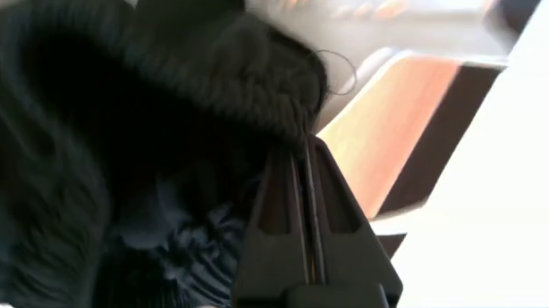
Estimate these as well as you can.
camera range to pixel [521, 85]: 507 millimeters
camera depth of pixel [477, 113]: 552 millimeters
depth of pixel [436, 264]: 527 millimeters
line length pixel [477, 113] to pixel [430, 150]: 108 millimeters
